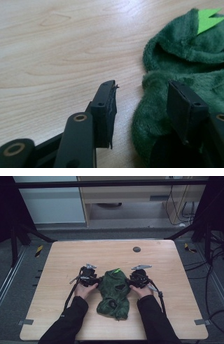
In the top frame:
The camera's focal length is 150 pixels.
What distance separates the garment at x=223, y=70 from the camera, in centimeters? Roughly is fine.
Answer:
It's about 12 centimeters away.
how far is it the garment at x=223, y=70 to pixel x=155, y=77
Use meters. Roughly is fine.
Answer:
They're about 0.07 meters apart.
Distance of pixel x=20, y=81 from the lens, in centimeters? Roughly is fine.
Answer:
Depth: 14 centimeters.
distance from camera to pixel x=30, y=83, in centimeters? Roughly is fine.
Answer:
I'd say 13 centimeters.
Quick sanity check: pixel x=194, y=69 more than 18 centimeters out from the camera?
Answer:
no
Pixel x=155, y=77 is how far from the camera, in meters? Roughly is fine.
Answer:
About 0.10 meters from the camera.
